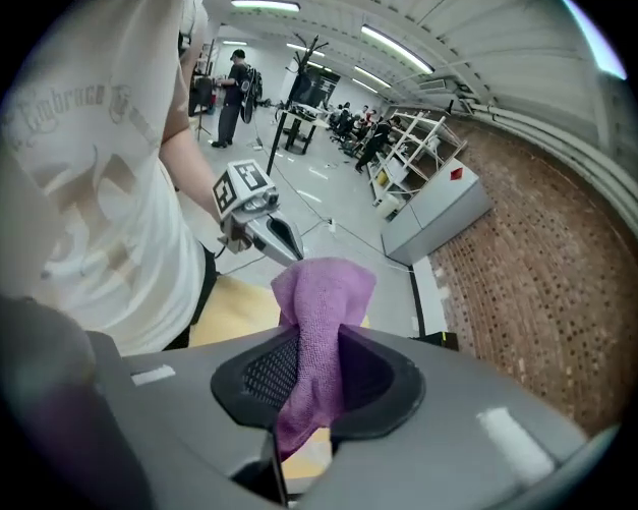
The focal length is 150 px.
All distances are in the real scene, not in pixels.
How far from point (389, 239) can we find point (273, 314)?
2.103 metres

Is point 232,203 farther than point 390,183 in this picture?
No

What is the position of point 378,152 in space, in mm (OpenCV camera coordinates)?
(1641, -2843, 3612)

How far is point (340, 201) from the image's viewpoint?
2425mm

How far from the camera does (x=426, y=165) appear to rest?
7.868 feet

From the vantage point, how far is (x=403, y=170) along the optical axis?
7.666 feet

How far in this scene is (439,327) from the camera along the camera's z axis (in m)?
1.464

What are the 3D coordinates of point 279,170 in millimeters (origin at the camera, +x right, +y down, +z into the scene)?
(-633, -1340, 2210)

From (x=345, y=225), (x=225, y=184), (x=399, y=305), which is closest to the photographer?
(x=225, y=184)

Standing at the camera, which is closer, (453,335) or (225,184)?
(225,184)

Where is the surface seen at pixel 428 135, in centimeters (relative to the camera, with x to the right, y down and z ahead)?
(171.2, -183.6, 169.7)

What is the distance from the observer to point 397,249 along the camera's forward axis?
1.977m

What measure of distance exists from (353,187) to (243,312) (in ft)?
10.099

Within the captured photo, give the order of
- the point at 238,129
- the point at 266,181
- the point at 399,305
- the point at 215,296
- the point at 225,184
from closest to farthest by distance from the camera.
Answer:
the point at 225,184 → the point at 266,181 → the point at 215,296 → the point at 399,305 → the point at 238,129

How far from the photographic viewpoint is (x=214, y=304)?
0.407 m

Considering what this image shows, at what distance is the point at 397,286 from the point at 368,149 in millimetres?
3116

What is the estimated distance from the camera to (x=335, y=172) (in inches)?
117.19

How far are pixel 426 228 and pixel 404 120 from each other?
341.2 cm

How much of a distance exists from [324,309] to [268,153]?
10.009ft

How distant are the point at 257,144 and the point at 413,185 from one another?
3161 mm

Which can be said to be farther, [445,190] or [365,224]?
[365,224]

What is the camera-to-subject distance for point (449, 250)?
5.542 ft

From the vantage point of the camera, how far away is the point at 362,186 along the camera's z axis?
3169 mm
